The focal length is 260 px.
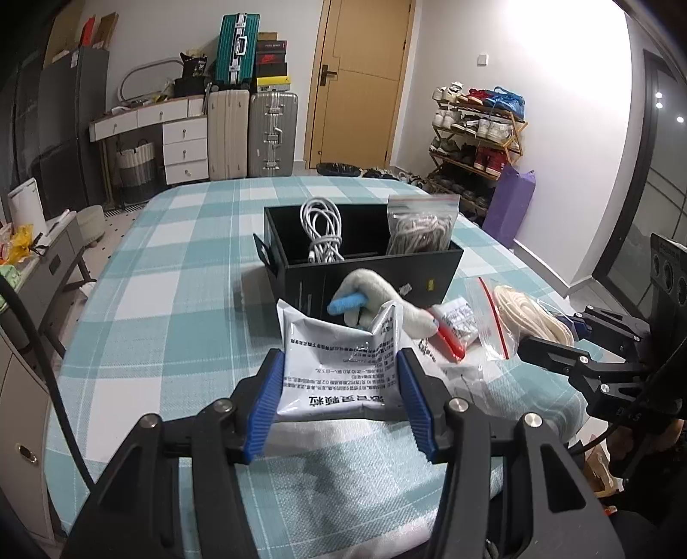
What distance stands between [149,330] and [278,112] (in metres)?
1.827

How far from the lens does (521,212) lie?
4.188 feet

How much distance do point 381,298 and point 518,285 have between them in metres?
0.301

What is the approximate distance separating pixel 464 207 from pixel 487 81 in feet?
3.355

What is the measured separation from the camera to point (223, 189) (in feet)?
1.664

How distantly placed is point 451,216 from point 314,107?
7.698 feet

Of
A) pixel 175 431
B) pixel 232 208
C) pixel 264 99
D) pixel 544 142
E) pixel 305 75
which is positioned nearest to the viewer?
pixel 175 431

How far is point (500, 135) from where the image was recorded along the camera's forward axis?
44.24 inches

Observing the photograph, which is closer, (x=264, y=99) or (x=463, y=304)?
(x=463, y=304)

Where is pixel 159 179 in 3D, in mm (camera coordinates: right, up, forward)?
(-1415, 825, 1569)

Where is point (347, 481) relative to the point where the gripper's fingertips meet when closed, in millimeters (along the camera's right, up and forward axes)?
(3, -88, 1)

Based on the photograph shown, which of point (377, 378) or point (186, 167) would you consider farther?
point (186, 167)

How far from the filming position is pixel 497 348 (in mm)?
140

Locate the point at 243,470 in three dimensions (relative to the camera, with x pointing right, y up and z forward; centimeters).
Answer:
(-6.2, -11.5, 12.7)

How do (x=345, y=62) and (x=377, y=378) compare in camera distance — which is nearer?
(x=377, y=378)

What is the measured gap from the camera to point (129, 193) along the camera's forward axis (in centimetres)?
141.3

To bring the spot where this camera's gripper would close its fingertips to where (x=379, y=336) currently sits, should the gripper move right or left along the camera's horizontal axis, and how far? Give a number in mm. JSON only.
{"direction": "right", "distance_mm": 19}

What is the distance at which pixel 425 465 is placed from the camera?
0.470ft

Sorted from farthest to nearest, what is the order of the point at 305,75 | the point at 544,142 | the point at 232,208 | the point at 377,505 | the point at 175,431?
the point at 305,75, the point at 544,142, the point at 232,208, the point at 377,505, the point at 175,431

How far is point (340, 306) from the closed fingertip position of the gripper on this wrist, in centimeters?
5.3

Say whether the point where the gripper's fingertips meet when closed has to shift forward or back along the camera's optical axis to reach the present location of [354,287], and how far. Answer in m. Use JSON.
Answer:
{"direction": "forward", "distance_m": 0.055}

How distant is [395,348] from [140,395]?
0.625ft

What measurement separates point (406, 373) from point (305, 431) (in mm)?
99

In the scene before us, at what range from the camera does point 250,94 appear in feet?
4.685

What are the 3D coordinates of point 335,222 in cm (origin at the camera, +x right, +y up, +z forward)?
(-0.6, 6.7, 27.6)

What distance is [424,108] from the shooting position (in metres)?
1.949

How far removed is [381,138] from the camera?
2.374 m
